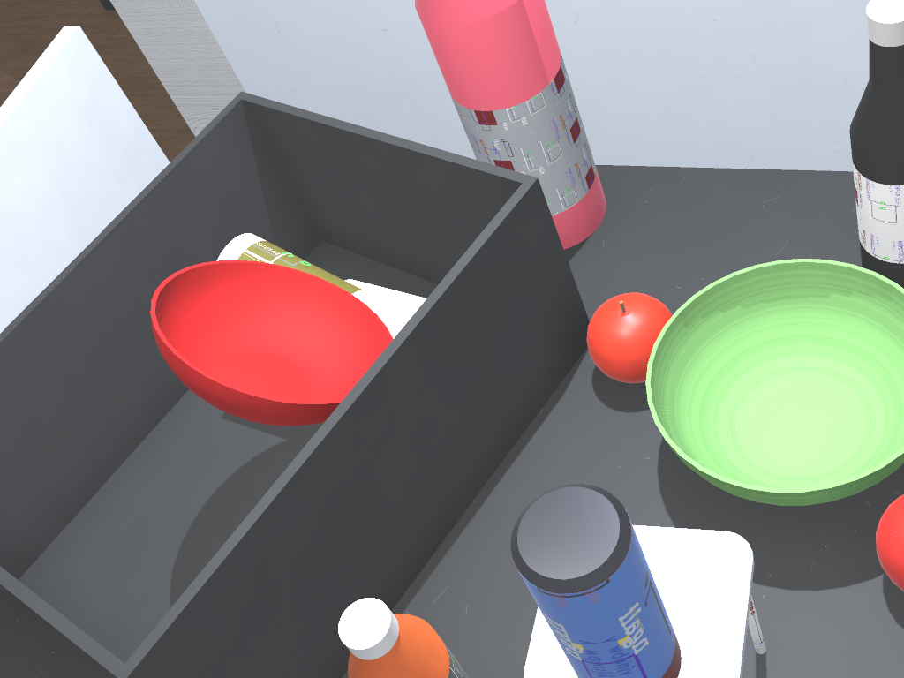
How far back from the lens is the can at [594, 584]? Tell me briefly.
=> About 49.8 centimeters.
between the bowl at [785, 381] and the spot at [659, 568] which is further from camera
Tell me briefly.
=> The bowl at [785, 381].
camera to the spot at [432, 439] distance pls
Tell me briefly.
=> 79.3 centimeters or so.
